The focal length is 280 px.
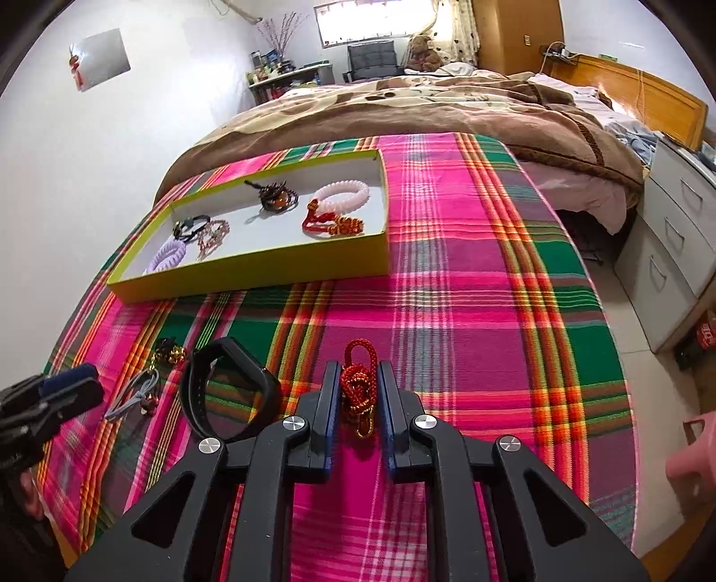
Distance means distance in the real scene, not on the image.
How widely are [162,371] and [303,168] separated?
231 mm

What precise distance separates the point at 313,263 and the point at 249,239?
100 millimetres

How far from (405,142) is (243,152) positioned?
56.3 centimetres

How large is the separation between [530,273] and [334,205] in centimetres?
16.4

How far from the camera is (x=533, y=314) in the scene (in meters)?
0.134

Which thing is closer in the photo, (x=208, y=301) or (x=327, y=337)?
(x=327, y=337)

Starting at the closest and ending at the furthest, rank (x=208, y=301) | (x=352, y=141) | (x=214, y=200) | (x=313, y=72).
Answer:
(x=208, y=301), (x=214, y=200), (x=352, y=141), (x=313, y=72)

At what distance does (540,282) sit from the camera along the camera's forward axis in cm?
14.7

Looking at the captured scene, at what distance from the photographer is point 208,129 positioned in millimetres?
1589

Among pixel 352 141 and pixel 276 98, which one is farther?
pixel 276 98

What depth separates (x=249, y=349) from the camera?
156 millimetres

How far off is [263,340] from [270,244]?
0.094 m

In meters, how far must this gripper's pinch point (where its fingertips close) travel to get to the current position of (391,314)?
0.042

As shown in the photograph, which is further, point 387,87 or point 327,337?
point 387,87

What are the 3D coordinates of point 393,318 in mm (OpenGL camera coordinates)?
(21, -10, -153)

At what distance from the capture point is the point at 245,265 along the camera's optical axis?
0.169 meters

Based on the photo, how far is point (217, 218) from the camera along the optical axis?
27.8 centimetres

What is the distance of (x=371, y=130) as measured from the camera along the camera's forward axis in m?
0.619

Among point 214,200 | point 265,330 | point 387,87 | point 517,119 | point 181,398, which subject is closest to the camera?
point 181,398

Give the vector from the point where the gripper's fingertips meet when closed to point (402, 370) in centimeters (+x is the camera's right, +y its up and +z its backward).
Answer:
(2.2, 0.2, -0.3)

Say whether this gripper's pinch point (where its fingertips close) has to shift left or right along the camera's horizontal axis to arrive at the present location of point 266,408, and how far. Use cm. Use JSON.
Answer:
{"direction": "left", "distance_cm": 4.4}

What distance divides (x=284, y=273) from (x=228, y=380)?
7.6 centimetres

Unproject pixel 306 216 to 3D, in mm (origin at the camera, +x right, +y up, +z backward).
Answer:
(-44, 75, -236)

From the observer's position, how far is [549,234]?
172 millimetres

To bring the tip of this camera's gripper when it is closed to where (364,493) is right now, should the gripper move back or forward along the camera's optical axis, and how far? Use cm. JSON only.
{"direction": "back", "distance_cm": 3.3}

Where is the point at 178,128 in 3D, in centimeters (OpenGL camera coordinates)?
(-120.2, 116.7, -130.6)

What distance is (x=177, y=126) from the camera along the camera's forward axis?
1.291 meters
